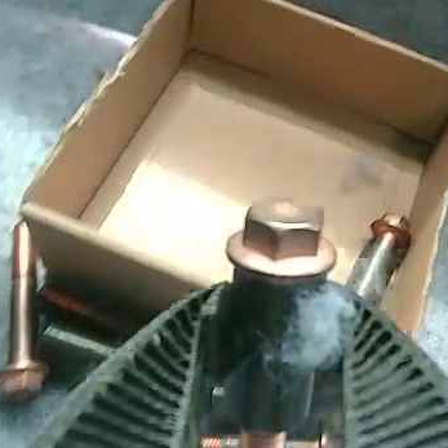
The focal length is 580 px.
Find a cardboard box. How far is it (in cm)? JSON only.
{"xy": [245, 98], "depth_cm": 32.4}
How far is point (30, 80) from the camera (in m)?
0.307
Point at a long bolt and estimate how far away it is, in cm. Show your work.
Position in the image: (372, 273)
Edges: (366, 249), (396, 264)
Size in the image = sqrt((396 - 366)**2 + (264 - 249)**2) = 34 px
Real size ~ 1.6 cm
Depth = focal length * real size / size in the image = 580 * 1.6 / 34 = 27.3 cm
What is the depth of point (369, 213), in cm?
30.0
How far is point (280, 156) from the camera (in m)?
0.308
